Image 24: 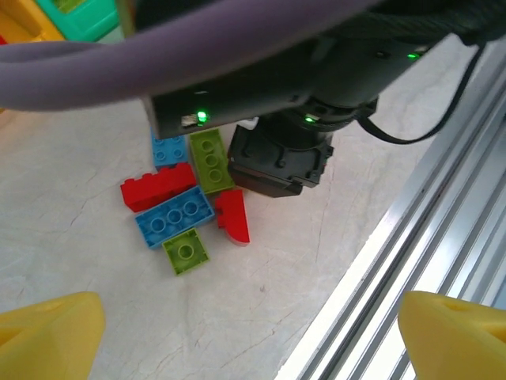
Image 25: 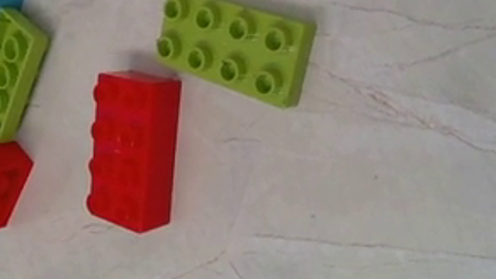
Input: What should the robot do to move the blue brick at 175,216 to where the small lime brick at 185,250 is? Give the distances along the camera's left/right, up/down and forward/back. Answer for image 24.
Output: Right 0.9 cm, then down 2.9 cm, then back 0.5 cm
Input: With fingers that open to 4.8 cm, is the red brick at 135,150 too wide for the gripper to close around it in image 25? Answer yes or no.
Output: No
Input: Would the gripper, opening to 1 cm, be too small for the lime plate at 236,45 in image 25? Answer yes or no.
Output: Yes
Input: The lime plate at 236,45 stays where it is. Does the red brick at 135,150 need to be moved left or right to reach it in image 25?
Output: Right
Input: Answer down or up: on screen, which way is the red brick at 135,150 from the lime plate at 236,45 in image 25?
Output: Down
